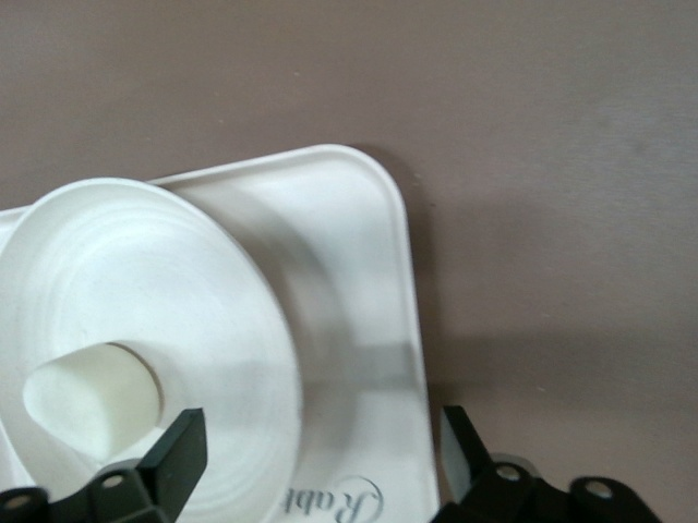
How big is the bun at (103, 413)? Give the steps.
Real size ~ 5.5 cm
Opposite edges: (65, 356), (127, 449)
Apparent size = sqrt((127 - 65)**2 + (449 - 356)**2) = 112 px
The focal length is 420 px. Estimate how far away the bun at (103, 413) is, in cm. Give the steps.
Depth = focal length * real size / apparent size = 420 * 5.5 / 112 = 20.6 cm
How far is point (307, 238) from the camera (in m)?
0.188
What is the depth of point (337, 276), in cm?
18.5
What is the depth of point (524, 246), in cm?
16.8
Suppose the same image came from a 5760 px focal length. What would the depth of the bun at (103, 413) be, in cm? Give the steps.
Depth = focal length * real size / apparent size = 5760 * 5.5 / 112 = 282.9 cm
